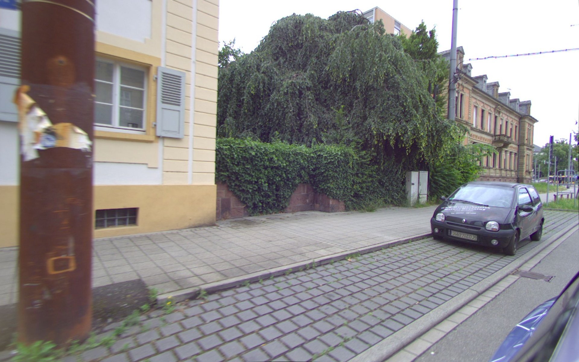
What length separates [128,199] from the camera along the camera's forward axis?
5698mm

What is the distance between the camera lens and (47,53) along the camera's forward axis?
227 centimetres

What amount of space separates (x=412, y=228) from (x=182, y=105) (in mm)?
6077

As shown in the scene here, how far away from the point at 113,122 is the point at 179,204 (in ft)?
6.44

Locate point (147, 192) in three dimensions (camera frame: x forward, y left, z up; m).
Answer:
(5.93, 2.73, -0.28)

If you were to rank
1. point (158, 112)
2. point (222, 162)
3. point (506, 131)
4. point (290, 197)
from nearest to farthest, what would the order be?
point (158, 112), point (222, 162), point (290, 197), point (506, 131)

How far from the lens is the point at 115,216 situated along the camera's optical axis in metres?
5.69

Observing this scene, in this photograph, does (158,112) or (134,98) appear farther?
(134,98)

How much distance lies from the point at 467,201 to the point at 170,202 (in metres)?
7.49

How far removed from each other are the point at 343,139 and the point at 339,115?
7.17ft

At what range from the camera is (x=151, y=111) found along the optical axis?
5898mm

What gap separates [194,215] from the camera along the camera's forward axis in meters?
6.54

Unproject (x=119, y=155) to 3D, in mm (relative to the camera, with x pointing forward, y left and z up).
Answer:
(5612, 3106, 394)

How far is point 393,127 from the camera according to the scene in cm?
1032

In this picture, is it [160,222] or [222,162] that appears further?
[222,162]

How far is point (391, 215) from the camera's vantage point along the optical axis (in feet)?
31.0

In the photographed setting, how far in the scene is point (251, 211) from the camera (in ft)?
27.1

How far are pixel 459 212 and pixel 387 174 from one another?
204 inches

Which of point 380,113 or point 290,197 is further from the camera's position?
point 380,113

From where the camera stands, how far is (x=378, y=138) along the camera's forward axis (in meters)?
10.4

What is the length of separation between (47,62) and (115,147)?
141 inches

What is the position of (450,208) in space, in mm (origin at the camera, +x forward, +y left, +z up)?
(6626, -3654, -662)

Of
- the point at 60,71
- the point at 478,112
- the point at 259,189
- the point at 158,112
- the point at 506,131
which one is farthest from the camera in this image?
the point at 506,131
